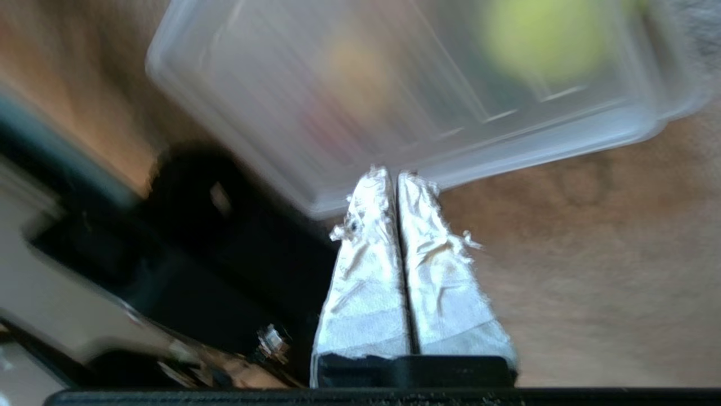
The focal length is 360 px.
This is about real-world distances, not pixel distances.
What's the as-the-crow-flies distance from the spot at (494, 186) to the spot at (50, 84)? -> 31.6 in
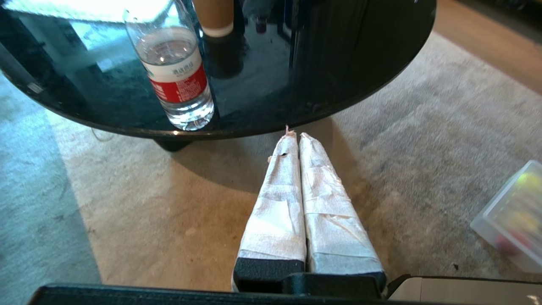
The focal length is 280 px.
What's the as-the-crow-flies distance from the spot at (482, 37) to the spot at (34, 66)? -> 61.6 in
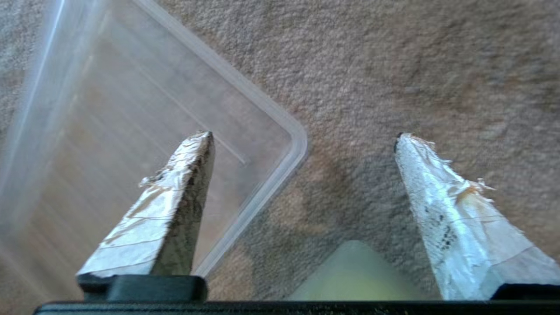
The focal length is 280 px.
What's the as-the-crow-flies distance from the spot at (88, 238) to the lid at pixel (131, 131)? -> 4.7 in
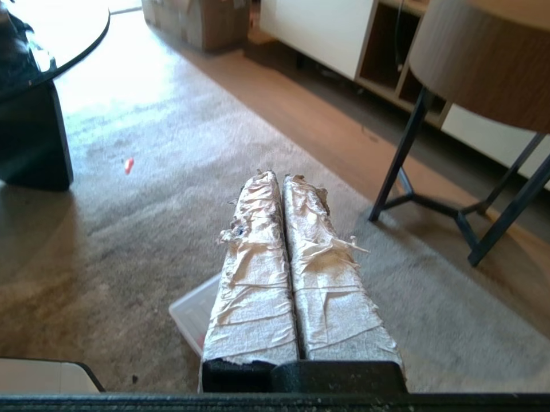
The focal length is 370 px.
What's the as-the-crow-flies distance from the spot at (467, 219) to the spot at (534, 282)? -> 9.0 in
